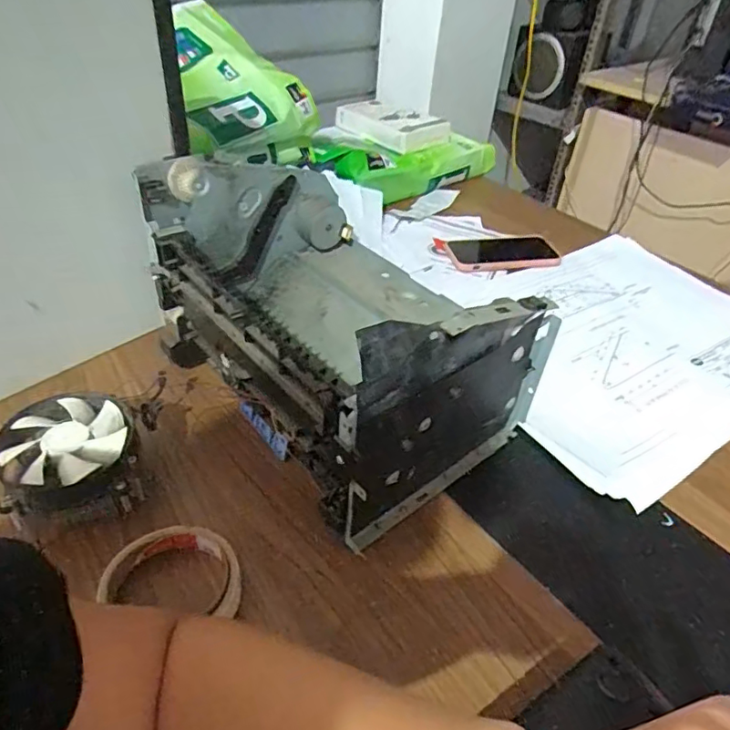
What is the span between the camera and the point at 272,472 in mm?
462

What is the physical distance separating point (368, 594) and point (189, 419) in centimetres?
23.4

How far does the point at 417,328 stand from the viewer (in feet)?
1.07

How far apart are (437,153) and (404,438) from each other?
2.256 feet

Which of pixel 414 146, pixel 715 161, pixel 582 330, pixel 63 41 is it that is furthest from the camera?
pixel 715 161

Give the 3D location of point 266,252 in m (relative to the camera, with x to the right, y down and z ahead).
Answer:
(-0.102, -0.117, 0.567)

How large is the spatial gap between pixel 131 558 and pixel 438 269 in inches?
20.44

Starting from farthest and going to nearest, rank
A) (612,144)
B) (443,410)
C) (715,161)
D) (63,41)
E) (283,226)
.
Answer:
(612,144) > (715,161) > (283,226) > (63,41) > (443,410)

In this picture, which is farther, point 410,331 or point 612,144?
point 612,144

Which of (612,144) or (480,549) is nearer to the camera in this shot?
(480,549)

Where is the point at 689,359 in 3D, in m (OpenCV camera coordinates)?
(0.361, -0.006, 0.609)

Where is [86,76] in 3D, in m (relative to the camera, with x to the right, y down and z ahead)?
(-0.243, -0.252, 0.474)

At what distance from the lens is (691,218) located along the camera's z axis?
5.305 feet

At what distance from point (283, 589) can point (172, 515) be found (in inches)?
4.22

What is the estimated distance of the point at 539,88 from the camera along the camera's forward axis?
1878mm

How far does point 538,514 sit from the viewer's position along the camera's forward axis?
1.513ft

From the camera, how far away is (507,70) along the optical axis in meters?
1.89

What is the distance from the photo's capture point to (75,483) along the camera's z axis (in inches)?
14.75

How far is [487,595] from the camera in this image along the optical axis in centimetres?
39.2

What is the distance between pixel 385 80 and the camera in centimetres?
181.4

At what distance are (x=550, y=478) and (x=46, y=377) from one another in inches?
19.83

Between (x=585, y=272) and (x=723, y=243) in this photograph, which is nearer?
(x=585, y=272)

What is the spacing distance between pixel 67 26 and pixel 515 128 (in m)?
1.88
